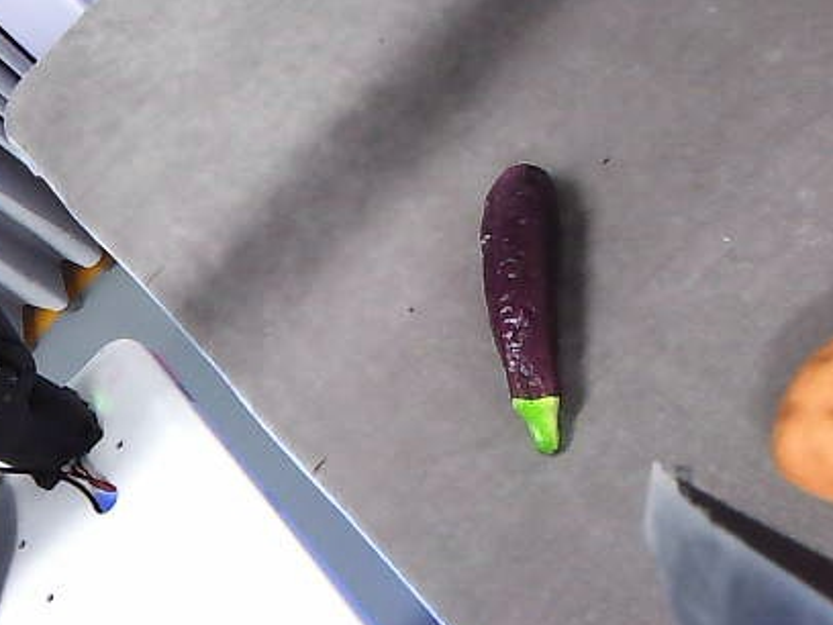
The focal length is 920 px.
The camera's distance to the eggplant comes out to 51 cm.
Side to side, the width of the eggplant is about 3 cm.
